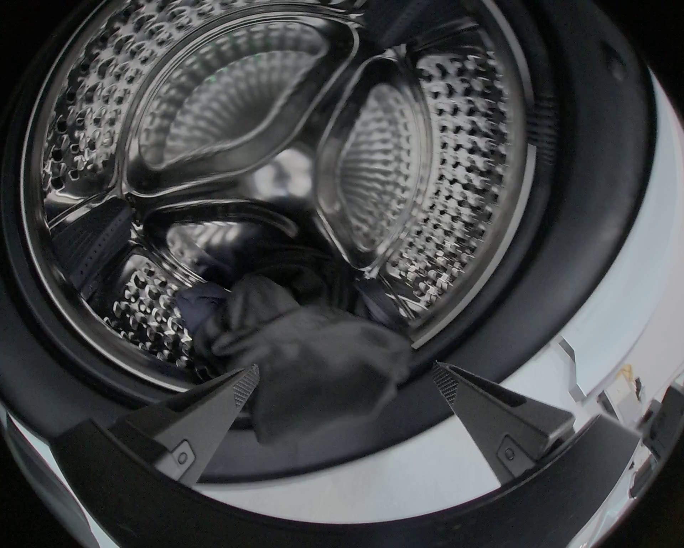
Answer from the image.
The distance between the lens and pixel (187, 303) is 24 centimeters.
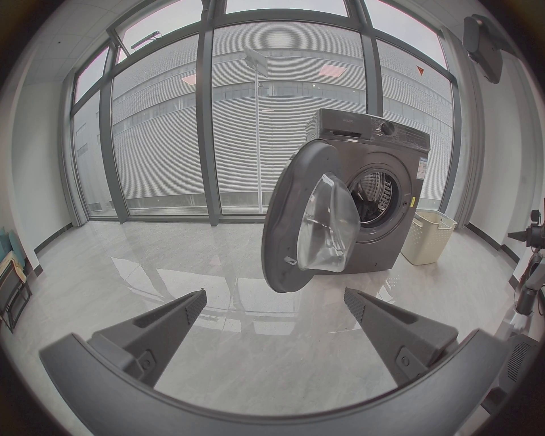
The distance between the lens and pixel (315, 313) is 59 centimeters.
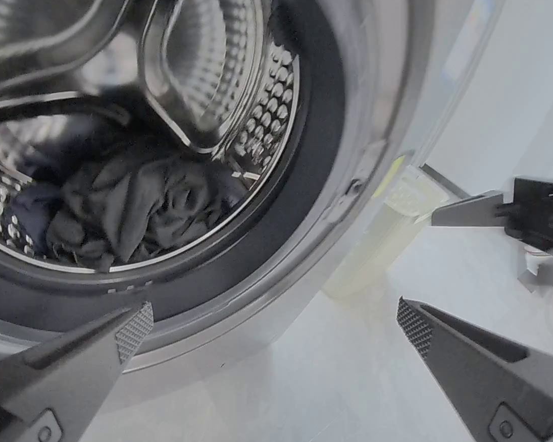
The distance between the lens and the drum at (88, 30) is 22 centimeters.
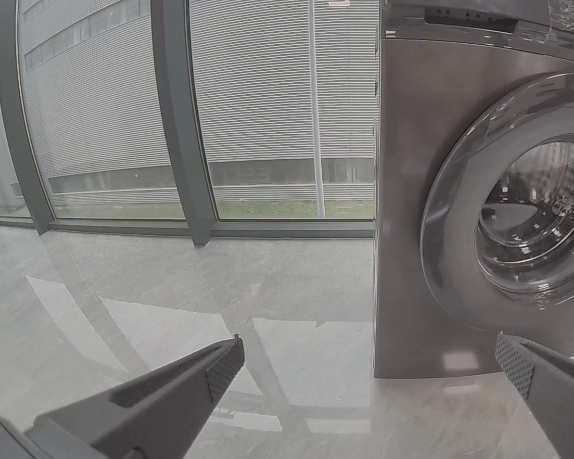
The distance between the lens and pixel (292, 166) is 118 centimeters.
